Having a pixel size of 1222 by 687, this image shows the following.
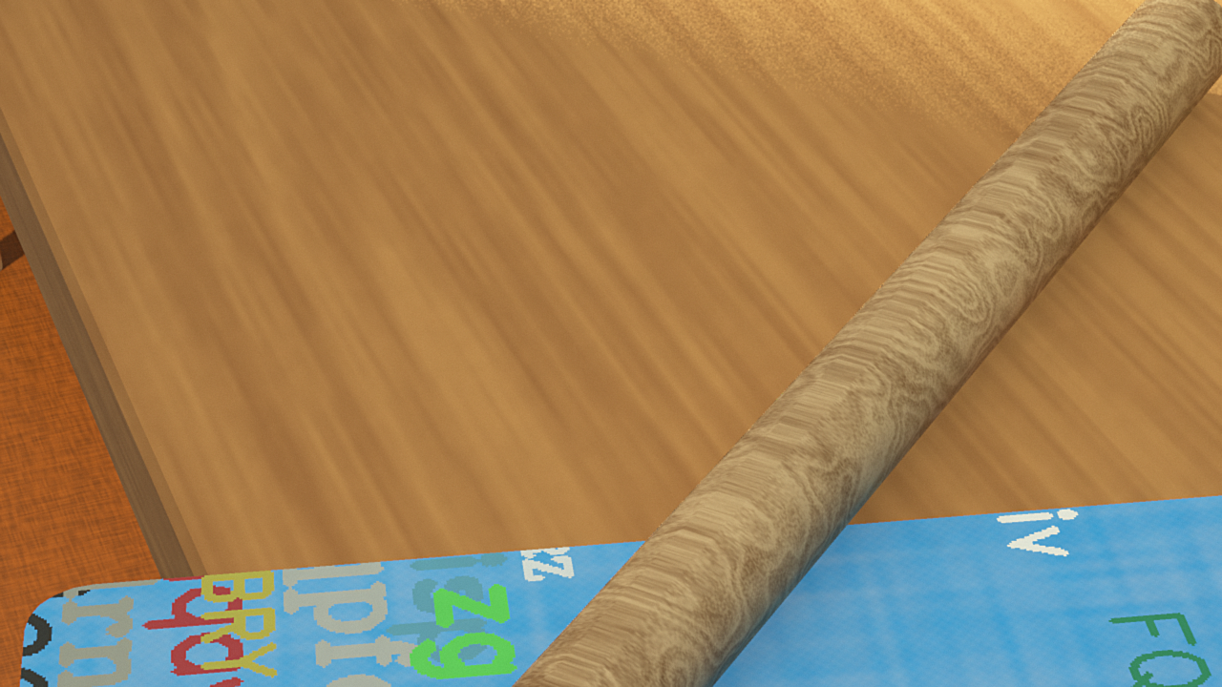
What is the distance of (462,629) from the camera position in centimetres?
51.3

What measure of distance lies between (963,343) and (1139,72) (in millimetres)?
111

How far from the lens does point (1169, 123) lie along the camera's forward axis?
638 mm

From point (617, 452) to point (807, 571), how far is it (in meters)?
0.061

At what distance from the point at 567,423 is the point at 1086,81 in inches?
5.82

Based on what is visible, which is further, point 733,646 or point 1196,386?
point 1196,386

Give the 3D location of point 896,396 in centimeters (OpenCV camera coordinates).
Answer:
(5.3, 1.0, 53.6)

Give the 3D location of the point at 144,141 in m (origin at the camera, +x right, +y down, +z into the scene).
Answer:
(-0.107, -0.046, 0.666)

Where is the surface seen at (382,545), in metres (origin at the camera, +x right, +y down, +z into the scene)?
(-0.042, 0.037, 0.535)

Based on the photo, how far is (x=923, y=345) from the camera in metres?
0.547

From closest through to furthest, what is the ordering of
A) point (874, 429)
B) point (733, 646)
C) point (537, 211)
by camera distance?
1. point (733, 646)
2. point (874, 429)
3. point (537, 211)

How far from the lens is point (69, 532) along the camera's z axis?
6.074 feet

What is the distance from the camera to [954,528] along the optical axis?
1.760ft

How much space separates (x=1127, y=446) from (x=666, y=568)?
0.118 m

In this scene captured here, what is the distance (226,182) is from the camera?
2.132 feet

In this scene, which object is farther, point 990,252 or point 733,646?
point 990,252

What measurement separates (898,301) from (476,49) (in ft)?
0.603

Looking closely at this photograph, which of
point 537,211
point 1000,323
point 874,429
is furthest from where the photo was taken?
point 537,211

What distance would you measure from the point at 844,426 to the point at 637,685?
8.0 centimetres

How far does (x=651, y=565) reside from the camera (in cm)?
48.6

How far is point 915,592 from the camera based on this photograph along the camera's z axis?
520 mm

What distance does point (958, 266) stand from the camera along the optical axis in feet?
1.858
